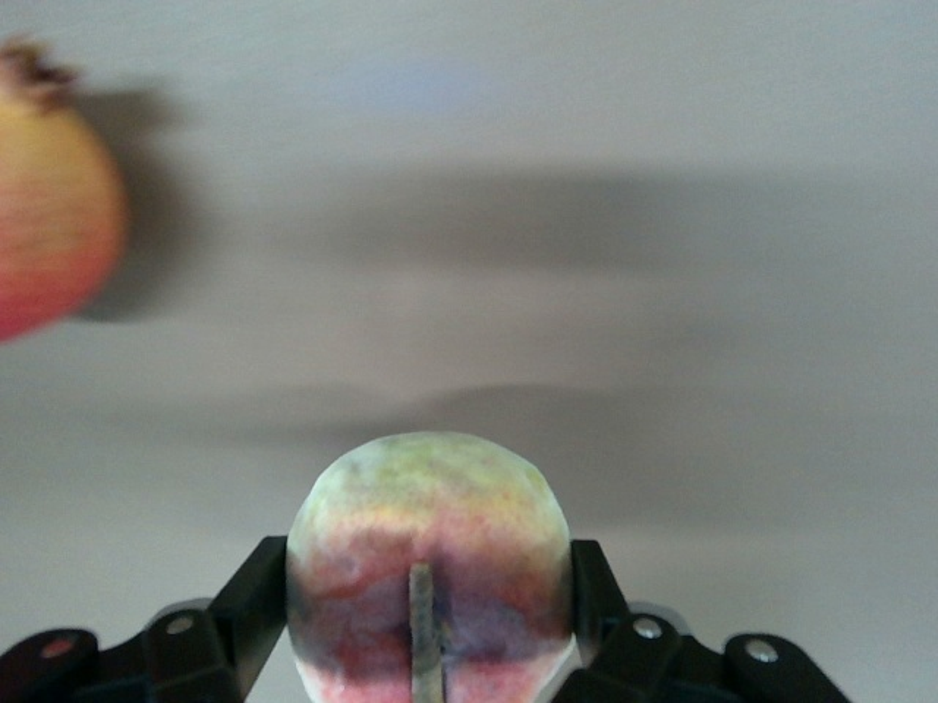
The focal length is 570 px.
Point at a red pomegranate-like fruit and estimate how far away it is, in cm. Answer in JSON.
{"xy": [63, 201], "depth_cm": 13.6}
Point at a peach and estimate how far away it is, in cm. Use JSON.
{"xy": [428, 542], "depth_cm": 12.6}
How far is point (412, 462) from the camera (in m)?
0.138
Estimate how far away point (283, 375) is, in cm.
20.0
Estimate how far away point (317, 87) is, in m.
0.167
